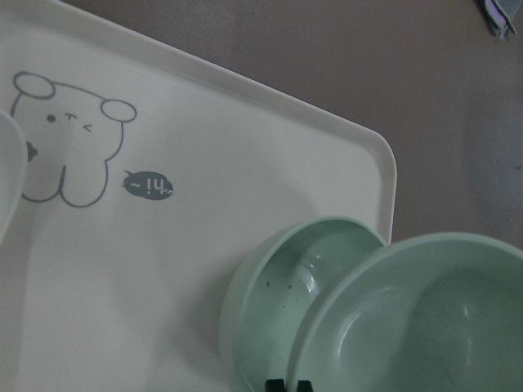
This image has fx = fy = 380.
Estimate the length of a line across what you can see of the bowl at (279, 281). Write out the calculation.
True size ≈ 10.7 cm
Opposite edges: (224, 371), (341, 217)
Size in pixels = sqrt((341 - 224)^2 + (371 - 217)^2) = 193 px
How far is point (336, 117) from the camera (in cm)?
29.3
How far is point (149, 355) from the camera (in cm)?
21.7
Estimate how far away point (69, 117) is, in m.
0.20
